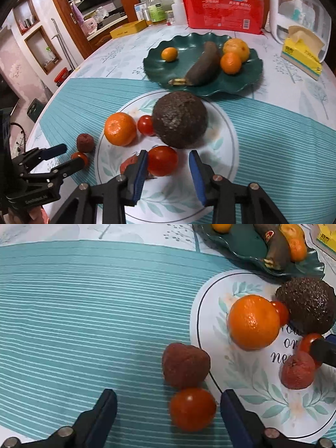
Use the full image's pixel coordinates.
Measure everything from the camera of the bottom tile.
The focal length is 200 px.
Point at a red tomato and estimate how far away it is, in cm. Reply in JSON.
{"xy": [192, 409], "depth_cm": 11.1}
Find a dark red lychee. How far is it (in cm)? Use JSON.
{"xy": [184, 365], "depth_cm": 11.9}
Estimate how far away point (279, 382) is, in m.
0.149
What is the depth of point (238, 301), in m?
0.149
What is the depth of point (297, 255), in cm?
23.5
